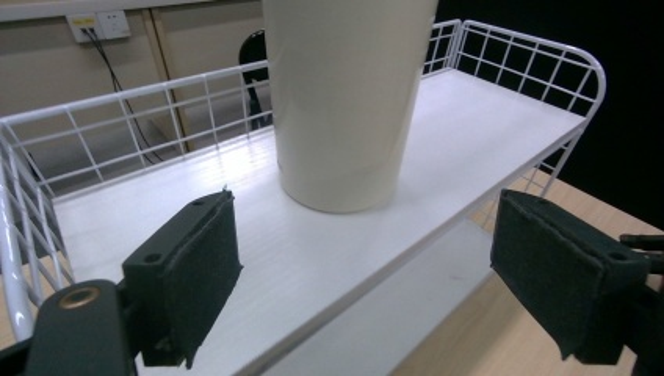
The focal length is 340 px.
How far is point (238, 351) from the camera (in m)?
0.136
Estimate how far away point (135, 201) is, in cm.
20.1
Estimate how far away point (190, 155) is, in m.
0.240
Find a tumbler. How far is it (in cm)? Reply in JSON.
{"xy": [350, 94], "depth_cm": 15.3}
